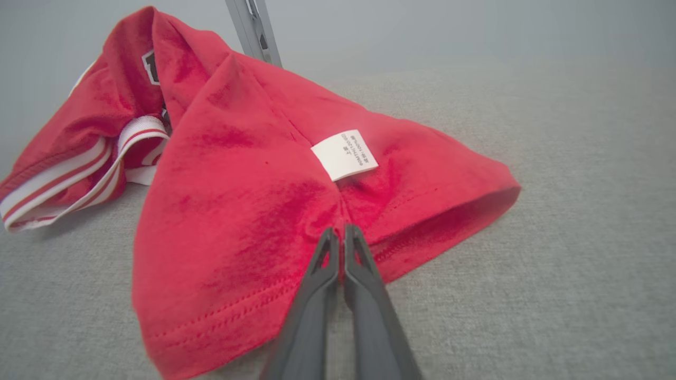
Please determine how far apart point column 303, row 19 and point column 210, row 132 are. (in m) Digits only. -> 0.493
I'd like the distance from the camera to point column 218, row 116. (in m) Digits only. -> 0.122
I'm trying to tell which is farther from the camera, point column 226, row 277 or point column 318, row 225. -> point column 318, row 225
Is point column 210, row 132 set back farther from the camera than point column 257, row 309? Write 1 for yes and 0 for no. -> 1
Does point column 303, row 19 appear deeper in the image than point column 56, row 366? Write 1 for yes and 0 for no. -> 1
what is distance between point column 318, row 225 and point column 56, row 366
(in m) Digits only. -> 0.133
